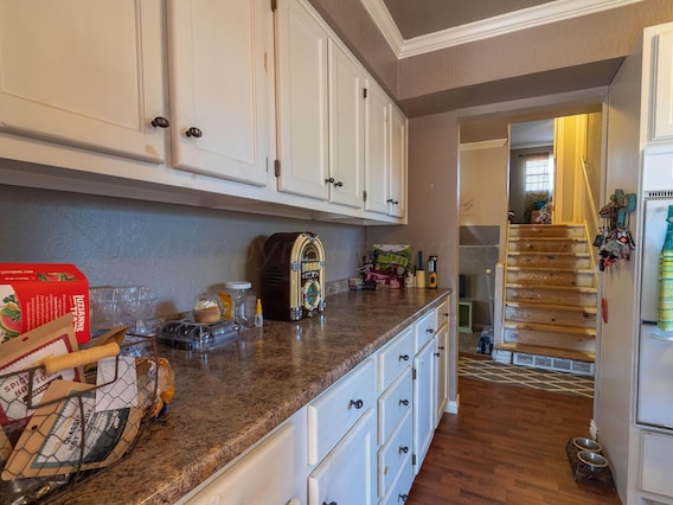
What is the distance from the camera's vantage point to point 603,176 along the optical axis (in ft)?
6.28

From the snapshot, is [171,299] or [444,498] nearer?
[171,299]

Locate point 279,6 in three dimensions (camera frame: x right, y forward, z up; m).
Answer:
(-0.20, 1.13, 0.85)

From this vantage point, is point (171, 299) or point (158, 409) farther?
point (171, 299)

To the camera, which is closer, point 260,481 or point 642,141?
point 260,481

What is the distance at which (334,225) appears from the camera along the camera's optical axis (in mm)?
2198

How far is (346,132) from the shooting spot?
161cm

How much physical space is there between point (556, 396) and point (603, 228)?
5.33 ft

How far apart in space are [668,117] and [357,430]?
1776 mm

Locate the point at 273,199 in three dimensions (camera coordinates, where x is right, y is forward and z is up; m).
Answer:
(-0.22, 1.16, 0.19)

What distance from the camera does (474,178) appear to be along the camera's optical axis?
4.21 meters

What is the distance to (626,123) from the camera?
5.16 ft

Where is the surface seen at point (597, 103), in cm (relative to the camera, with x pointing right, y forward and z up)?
(167, 201, 95)

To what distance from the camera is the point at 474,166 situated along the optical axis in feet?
13.9

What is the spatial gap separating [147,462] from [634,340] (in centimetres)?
185

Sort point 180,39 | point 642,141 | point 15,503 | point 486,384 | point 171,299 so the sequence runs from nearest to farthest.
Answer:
point 15,503, point 180,39, point 171,299, point 642,141, point 486,384

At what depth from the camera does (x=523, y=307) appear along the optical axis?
3496 mm

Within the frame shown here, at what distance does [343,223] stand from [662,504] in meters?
2.13

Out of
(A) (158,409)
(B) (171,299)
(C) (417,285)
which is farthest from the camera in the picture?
(C) (417,285)

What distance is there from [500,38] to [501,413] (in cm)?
252

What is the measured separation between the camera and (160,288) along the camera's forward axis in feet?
3.73

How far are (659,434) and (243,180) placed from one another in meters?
2.00

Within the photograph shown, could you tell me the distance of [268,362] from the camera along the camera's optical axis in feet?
2.89
